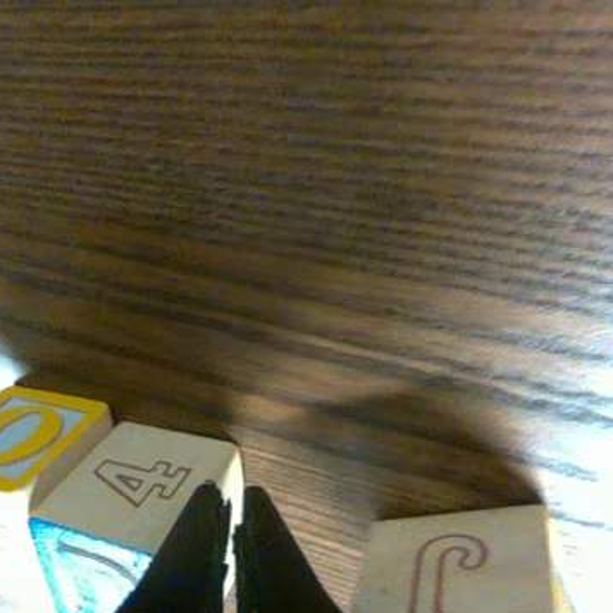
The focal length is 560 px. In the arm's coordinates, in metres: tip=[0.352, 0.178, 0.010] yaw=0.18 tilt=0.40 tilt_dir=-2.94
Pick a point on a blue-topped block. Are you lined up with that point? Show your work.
Blue-topped block: at (92, 569)
Where the gripper would land: (265, 445)
Error right in the picture ≈ -0.020 m
Error up in the picture ≈ -0.010 m
Picture right, in the arm's axes = (cos(yaw), sin(yaw)) = (cos(0.18), sin(0.18)) = (0.984, 0.179)
Picture up, in the arm's axes = (-sin(yaw), cos(yaw)) = (-0.179, 0.984)
Move = error right · picture right + error up · picture up = -0.020 · (0.984, 0.179) + (-0.010) · (-0.179, 0.984) = (-0.018, -0.013) m
Target = tip + move = (0.352, 0.178) + (-0.018, -0.013) = (0.334, 0.165) m
Length of the move = √((-0.018)² + (-0.013)²) = 0.022 m
Lined up (within 0.02 m)? 0.022 ≥ 0.02, so no
